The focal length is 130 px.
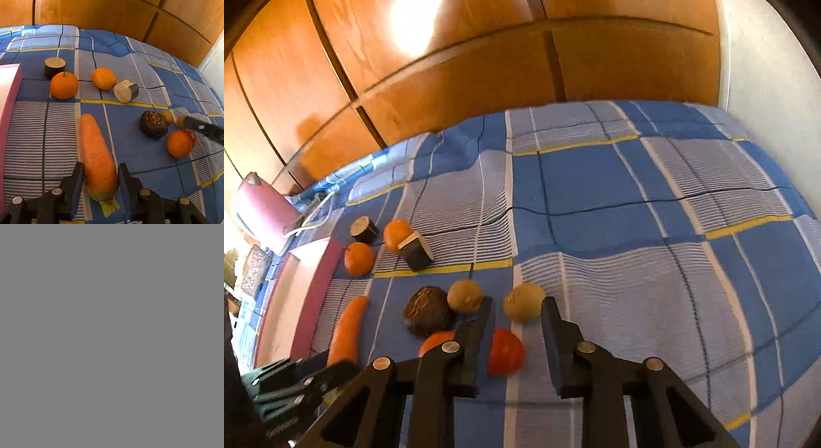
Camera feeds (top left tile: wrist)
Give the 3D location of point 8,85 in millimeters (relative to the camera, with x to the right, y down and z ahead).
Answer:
(-156, -48, 156)

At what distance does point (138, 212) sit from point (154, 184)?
93 mm

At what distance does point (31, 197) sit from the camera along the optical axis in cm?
8.7

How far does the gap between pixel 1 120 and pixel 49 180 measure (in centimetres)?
7.7

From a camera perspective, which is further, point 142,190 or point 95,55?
point 95,55

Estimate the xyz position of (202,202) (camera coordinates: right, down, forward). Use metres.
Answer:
(0.145, 0.129, 0.133)

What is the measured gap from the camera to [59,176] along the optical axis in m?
0.11

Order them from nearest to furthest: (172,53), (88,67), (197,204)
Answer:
(197,204) < (88,67) < (172,53)

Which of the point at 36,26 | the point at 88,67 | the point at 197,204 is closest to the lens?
the point at 197,204

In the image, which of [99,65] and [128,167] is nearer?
[128,167]

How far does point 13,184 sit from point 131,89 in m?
0.19

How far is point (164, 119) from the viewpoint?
18.7cm

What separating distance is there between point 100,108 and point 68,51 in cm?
16.3

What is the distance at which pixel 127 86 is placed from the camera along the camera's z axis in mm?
190

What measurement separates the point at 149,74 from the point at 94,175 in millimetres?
238

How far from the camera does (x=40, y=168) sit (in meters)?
0.11

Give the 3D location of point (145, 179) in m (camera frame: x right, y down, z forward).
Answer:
(0.040, 0.076, 0.137)

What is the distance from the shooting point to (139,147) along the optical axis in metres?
0.16

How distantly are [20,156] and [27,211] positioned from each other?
7.8 cm

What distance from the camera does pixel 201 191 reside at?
0.477 ft

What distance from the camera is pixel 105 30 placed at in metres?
0.38

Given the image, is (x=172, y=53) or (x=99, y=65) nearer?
(x=99, y=65)

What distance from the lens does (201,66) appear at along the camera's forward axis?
1.920ft
